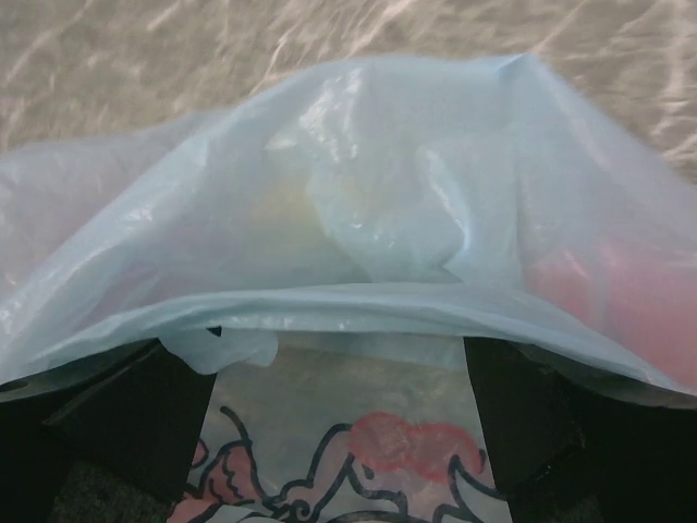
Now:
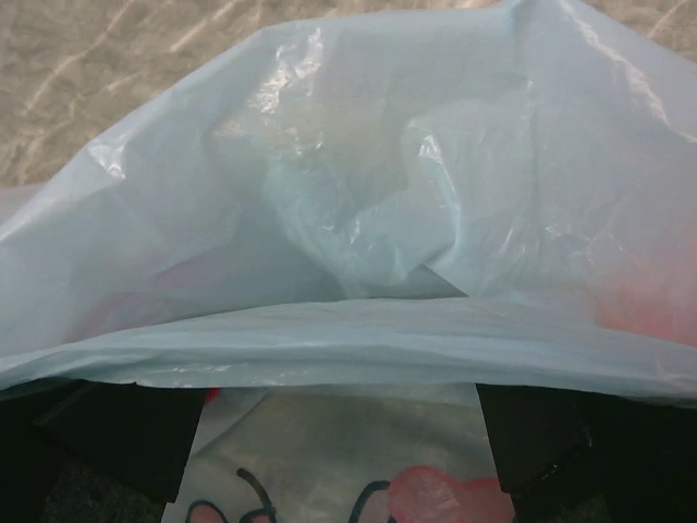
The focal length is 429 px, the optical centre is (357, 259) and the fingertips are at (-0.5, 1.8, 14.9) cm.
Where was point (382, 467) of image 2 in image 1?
[346, 412]
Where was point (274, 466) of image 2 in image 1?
[253, 406]
